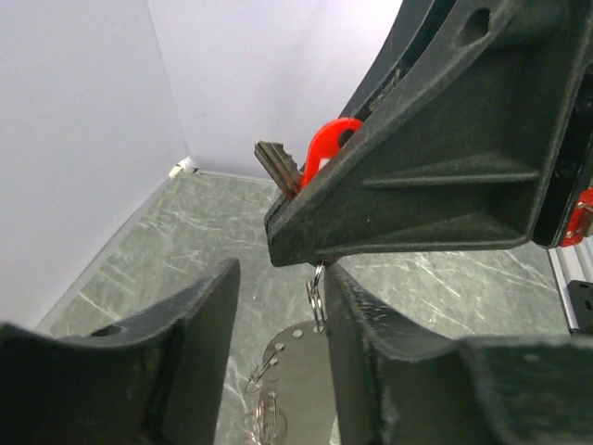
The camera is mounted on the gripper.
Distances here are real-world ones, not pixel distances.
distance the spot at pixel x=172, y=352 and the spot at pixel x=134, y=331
1.3 centimeters
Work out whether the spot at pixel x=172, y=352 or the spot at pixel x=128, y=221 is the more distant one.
the spot at pixel x=128, y=221
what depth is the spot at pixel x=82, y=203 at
58.3 centimeters
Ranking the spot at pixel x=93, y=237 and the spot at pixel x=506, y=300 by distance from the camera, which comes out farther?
the spot at pixel x=93, y=237
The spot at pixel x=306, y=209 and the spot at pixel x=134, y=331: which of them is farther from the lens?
the spot at pixel x=306, y=209
